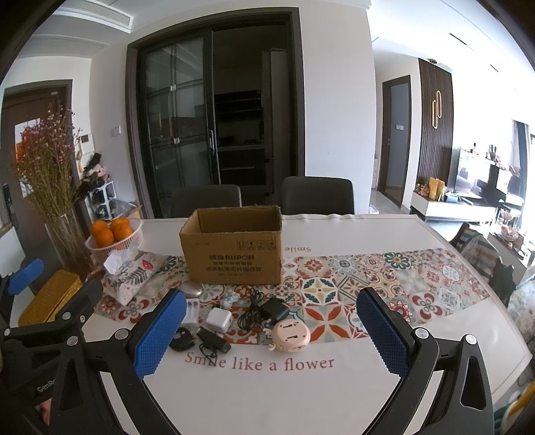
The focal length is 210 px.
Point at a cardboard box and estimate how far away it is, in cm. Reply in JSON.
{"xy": [233, 245], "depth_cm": 44.1}
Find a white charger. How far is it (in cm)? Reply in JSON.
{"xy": [218, 321], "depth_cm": 37.4}
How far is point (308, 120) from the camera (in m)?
1.40
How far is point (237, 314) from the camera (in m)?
0.42
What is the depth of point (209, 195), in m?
0.92
